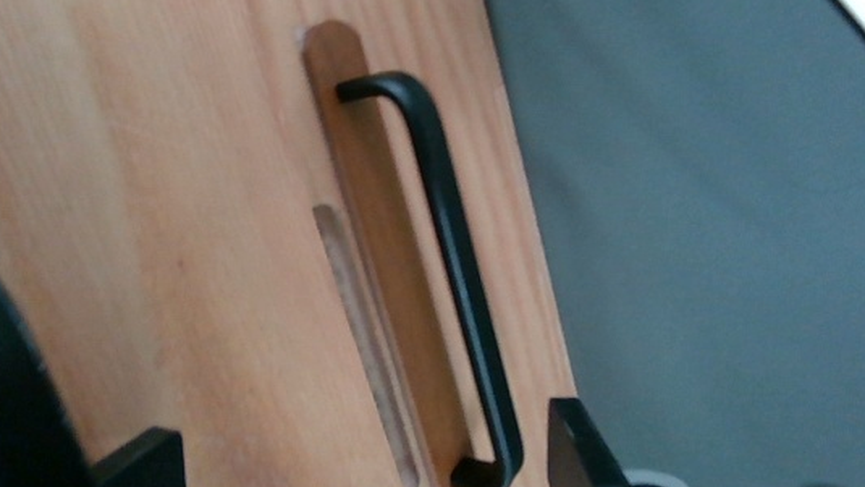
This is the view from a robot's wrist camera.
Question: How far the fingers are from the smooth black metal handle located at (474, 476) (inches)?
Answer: 4.6 in

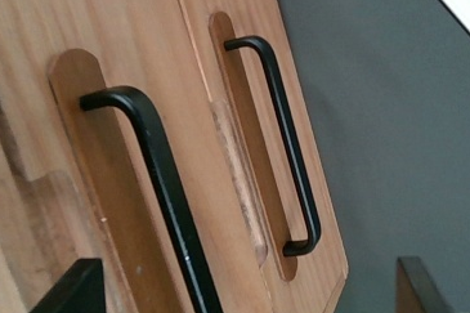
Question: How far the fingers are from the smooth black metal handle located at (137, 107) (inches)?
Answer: 3.5 in

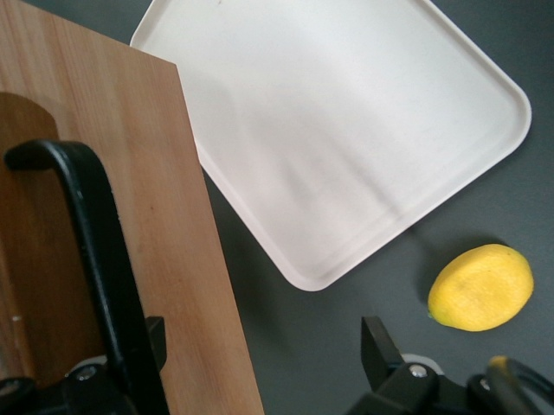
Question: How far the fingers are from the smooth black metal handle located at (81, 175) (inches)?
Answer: 3.8 in

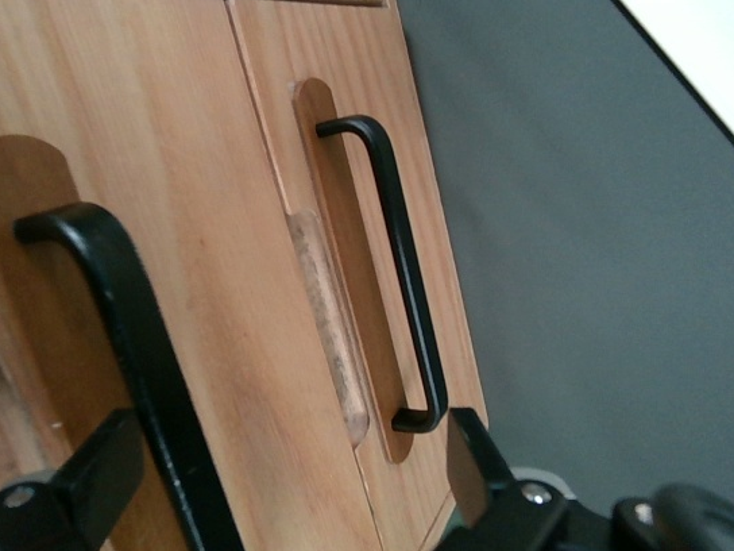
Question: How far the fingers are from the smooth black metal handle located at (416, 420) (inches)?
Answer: 5.6 in

